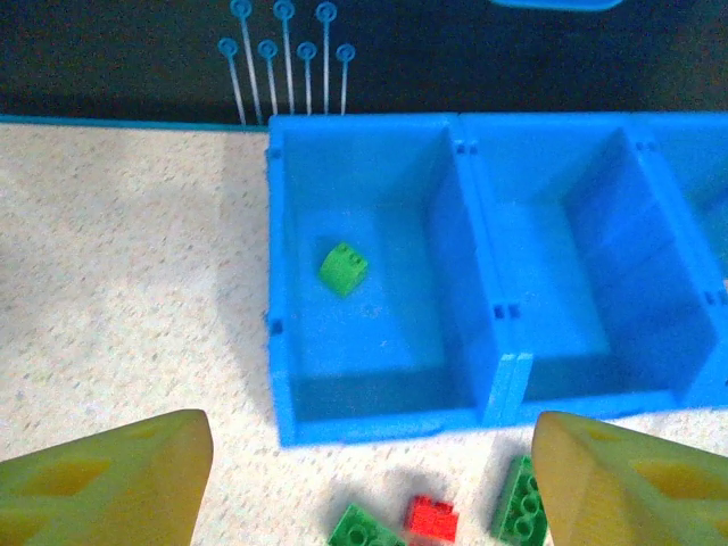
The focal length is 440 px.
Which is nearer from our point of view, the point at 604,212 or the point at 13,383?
the point at 13,383

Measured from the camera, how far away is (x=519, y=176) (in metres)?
0.412

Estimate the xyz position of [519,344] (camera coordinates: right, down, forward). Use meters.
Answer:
(0.098, 0.045, 0.278)

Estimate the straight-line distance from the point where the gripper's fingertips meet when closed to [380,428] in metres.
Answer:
0.225

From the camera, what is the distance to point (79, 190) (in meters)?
0.430

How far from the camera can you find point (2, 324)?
36.9 centimetres

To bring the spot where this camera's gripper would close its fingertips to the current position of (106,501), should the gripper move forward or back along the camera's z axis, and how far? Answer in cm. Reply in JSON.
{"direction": "back", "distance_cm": 3.4}

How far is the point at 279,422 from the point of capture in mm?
280

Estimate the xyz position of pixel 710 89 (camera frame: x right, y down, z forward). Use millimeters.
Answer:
(370, -196, 468)

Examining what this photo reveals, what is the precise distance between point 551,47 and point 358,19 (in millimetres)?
186

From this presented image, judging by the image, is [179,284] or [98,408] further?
[179,284]

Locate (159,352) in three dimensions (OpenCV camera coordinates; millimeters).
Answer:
(-171, 67, 370)

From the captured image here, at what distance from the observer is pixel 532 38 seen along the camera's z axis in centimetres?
41.1

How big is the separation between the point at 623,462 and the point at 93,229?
460 millimetres

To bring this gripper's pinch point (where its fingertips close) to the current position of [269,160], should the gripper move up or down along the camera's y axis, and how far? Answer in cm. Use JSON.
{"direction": "up", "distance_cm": 11.7}

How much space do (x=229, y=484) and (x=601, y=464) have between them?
325 millimetres

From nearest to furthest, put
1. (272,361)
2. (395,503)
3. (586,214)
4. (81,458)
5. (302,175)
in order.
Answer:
1. (81,458)
2. (272,361)
3. (395,503)
4. (302,175)
5. (586,214)

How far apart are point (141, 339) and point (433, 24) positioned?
37.8 cm

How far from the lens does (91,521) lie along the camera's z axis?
0.056 metres

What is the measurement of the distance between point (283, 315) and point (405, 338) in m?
0.145

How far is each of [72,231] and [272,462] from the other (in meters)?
0.284

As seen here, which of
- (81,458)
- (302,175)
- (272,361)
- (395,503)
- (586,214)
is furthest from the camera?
(586,214)

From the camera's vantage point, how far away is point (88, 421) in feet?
1.123

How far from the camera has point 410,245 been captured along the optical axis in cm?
42.8

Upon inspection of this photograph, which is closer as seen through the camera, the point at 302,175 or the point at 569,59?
the point at 302,175

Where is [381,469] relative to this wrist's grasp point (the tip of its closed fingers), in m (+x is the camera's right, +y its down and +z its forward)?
(0.013, 0.119, 0.251)

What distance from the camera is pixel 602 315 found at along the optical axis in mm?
408
